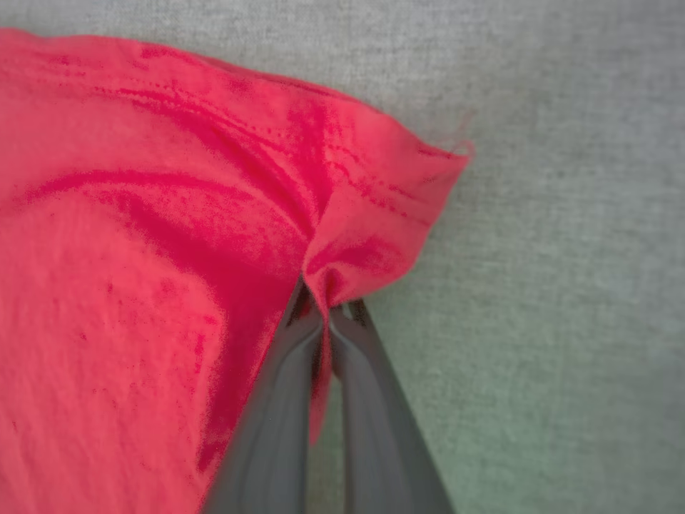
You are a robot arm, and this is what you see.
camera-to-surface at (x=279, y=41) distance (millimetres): 103
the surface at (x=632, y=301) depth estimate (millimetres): 95
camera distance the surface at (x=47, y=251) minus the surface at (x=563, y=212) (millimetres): 22
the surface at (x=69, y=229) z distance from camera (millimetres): 115
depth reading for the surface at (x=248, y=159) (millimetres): 106
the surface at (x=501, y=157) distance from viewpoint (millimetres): 96
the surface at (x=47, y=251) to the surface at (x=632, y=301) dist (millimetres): 186
